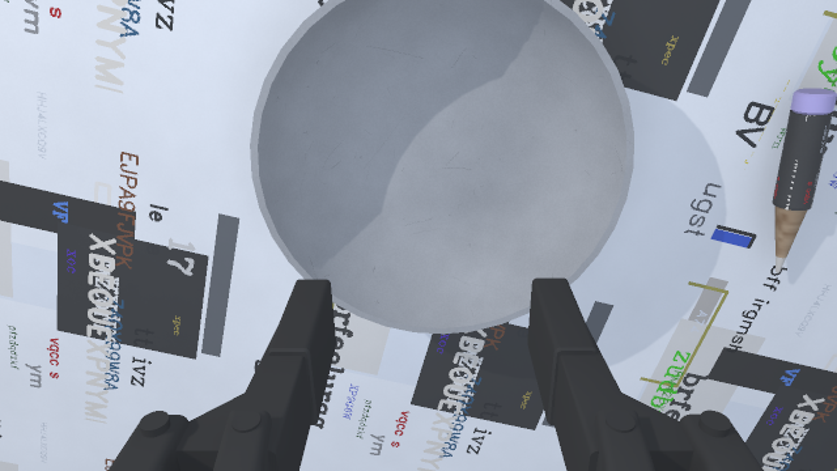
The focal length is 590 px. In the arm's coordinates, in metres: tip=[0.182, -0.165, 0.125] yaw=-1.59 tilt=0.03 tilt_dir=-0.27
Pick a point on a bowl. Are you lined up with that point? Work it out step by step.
Bowl: at (441, 156)
Where the gripper would land: (428, 157)
Gap right in the picture ≈ 0.006 m
Gap up in the picture ≈ 0.001 m
Picture right, in the arm's axes = (cos(yaw), sin(yaw)) = (cos(-1.59), sin(-1.59)) = (-0.019, -1.000)
Picture up, in the arm's axes = (-sin(yaw), cos(yaw)) = (1.000, -0.019)
Move = gap right · picture right + gap up · picture up = 0.006 · (-0.019, -1.000) + 0.001 · (1.000, -0.019) = (0.001, -0.006) m
Target = tip + move = (0.182, -0.165) + (0.001, -0.006) = (0.183, -0.171) m
Length of the move = √(0.001² + (-0.006)²) = 0.006 m
Lined up (within 0.02 m)? 0.006 < 0.02, so yes
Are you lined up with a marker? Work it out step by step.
Marker: at (801, 164)
Where the gripper would land: (428, 157)
Gap right in the picture ≈ 0.161 m
Gap up in the picture ≈ -0.001 m
Picture right, in the arm's axes = (cos(yaw), sin(yaw)) = (cos(-1.59), sin(-1.59)) = (-0.019, -1.000)
Picture up, in the arm's axes = (-sin(yaw), cos(yaw)) = (1.000, -0.019)
Move = gap right · picture right + gap up · picture up = 0.161 · (-0.019, -1.000) + (-0.001) · (1.000, -0.019) = (-0.004, -0.161) m
Target = tip + move = (0.182, -0.165) + (-0.004, -0.161) = (0.178, -0.326) m
Length of the move = √((-0.004)² + (-0.161)²) = 0.161 m
Lined up (within 0.02 m)? 0.161 ≥ 0.02, so no
